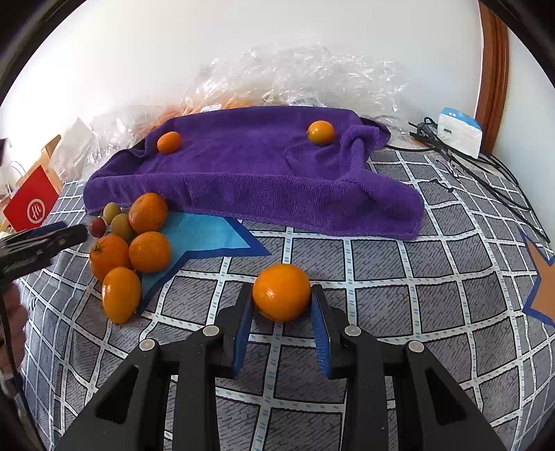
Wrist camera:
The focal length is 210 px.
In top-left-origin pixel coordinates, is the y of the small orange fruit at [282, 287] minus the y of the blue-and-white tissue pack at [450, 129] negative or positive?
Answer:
Positive.
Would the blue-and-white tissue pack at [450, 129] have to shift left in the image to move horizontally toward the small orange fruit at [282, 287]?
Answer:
Yes.
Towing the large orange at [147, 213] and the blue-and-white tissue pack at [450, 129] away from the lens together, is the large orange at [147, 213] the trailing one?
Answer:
Yes.
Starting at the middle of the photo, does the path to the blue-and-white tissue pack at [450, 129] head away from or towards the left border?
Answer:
Away from.
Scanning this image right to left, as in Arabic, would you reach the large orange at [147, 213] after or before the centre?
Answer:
After.
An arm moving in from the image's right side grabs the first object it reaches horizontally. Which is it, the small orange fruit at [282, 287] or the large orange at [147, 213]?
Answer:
The small orange fruit.
